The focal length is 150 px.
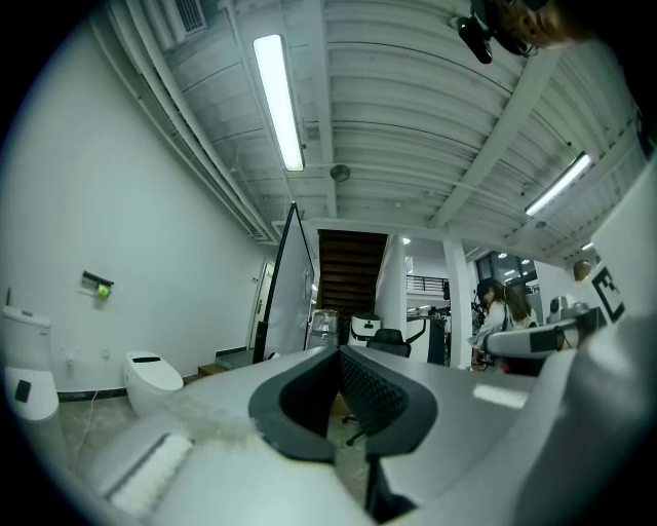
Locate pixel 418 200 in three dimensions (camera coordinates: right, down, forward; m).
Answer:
(1.239, -0.908, 1.934)

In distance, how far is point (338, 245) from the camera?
2.825 metres

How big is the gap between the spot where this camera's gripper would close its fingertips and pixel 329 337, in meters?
2.851

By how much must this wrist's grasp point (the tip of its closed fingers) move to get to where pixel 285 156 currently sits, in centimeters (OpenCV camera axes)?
(-41.8, -104.7, 111.4)

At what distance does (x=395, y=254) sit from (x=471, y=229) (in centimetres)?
147.7

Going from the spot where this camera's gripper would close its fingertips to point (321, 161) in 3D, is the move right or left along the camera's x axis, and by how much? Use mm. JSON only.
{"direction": "left", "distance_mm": 111}

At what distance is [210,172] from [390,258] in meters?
2.939

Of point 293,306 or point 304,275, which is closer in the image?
point 293,306

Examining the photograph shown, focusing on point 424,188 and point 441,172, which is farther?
point 424,188

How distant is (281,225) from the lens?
251.8cm

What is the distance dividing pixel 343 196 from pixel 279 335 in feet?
6.482

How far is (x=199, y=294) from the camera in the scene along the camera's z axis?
1.699 m

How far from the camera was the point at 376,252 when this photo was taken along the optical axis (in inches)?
113.00

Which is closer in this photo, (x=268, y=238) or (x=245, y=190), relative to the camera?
(x=245, y=190)

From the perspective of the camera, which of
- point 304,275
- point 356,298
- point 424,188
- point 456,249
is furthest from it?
point 356,298

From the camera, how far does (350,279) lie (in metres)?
3.279

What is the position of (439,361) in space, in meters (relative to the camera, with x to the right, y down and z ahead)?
(1.648, 1.456, 1.834)

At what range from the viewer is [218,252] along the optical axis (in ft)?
6.604

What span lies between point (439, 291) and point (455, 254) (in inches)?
214.65

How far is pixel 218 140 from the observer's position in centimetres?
128.8

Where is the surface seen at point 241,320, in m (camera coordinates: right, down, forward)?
(-1.691, 1.050, 2.626)

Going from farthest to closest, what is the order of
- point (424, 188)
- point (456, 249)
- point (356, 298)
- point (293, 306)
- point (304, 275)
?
point (356, 298)
point (456, 249)
point (424, 188)
point (304, 275)
point (293, 306)

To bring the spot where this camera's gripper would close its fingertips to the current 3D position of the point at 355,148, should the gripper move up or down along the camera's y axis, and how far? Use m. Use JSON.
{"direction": "up", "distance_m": 1.297}

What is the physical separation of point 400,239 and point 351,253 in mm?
988

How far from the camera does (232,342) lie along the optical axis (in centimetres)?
233.6

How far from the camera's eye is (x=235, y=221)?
2.322 m

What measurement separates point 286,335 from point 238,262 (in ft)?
7.323
